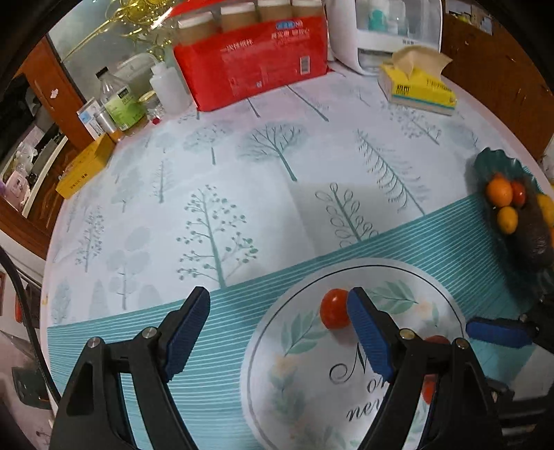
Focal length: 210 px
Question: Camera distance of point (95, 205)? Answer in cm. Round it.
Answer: About 29 cm from the camera.

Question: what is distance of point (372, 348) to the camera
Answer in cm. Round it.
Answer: It's roughly 8 cm from the lens.

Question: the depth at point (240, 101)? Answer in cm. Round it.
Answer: It's about 34 cm away.

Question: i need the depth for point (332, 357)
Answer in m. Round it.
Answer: Point (332, 357) sits about 0.14 m away.

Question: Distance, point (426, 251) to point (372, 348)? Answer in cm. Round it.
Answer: Estimated: 14 cm.

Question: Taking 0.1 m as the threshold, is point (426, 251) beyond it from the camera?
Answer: yes

